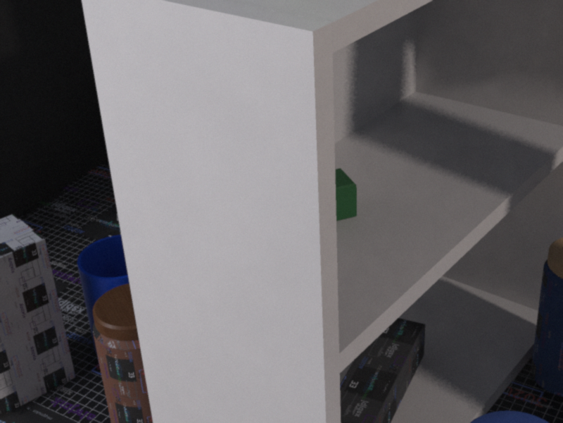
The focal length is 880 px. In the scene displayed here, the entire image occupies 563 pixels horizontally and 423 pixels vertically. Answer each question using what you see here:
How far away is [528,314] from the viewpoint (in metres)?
0.900

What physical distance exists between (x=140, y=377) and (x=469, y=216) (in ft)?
0.991

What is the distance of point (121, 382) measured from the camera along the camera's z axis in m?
0.739

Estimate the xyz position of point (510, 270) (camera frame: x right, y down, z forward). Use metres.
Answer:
(0.236, 0.061, 0.904)

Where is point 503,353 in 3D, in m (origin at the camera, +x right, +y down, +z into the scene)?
(0.215, 0.137, 0.849)

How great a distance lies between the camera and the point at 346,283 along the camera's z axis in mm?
602

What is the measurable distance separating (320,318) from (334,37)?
0.542ft

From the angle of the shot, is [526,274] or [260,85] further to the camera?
[526,274]

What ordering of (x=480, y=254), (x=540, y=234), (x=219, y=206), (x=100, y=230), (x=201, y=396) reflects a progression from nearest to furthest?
(x=219, y=206) < (x=201, y=396) < (x=540, y=234) < (x=480, y=254) < (x=100, y=230)

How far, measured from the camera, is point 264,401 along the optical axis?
0.583 m

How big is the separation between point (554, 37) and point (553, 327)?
25.5 centimetres

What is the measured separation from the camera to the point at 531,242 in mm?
872

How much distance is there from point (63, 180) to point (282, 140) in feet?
2.667

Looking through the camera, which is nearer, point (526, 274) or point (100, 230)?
point (526, 274)

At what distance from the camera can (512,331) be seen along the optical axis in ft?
2.878

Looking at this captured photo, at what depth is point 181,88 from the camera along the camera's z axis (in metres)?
0.499

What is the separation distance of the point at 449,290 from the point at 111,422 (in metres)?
0.382

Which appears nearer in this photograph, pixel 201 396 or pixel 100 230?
pixel 201 396

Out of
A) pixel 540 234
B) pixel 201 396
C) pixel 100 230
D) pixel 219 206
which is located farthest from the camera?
pixel 100 230

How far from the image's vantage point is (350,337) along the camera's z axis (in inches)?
21.73

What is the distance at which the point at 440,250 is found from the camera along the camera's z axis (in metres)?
0.631

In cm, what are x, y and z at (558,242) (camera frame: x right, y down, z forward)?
(24.6, 2.7, 78.0)

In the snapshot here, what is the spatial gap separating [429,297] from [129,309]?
349 millimetres
